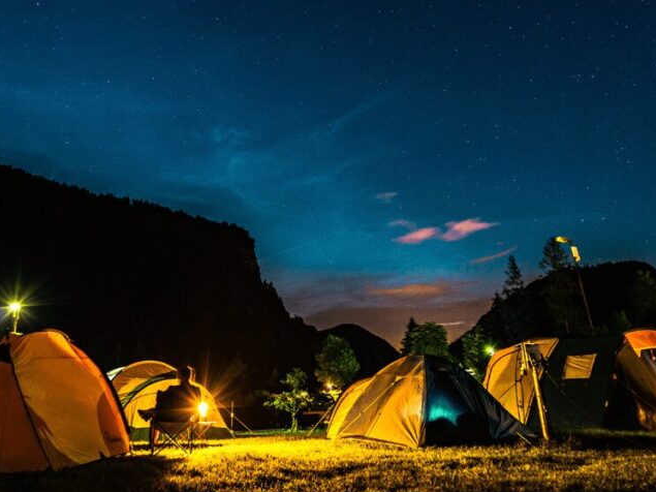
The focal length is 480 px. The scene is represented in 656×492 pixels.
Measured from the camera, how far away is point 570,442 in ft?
33.9

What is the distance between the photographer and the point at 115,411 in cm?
914

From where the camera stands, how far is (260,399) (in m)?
69.8

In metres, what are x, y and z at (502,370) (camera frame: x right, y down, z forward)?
(4.99, 3.68, 14.79)

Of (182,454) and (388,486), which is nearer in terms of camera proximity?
(388,486)

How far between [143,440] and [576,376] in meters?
12.9

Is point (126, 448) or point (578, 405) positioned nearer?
point (126, 448)

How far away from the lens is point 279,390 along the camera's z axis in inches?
3018

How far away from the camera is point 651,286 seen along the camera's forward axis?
7552cm

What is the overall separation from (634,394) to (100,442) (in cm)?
1374

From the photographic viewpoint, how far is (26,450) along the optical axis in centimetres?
680

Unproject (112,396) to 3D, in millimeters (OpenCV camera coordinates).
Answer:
(-4412, 3068, 9092)

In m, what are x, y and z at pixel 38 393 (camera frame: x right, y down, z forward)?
(-4.89, 2.49, 7.37)

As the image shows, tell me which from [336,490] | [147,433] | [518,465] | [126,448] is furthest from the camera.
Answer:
[147,433]

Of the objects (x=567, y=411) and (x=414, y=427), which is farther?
(x=567, y=411)

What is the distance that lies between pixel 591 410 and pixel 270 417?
150ft

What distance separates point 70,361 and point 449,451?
740cm

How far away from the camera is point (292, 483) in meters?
6.10

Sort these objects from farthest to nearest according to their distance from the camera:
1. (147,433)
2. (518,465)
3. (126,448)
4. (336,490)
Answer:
1. (147,433)
2. (126,448)
3. (518,465)
4. (336,490)

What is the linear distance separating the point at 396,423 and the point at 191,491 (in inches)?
240

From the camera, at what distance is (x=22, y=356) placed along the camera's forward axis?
749 cm

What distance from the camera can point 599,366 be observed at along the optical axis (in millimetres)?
14555

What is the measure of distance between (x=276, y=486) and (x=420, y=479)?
1929mm
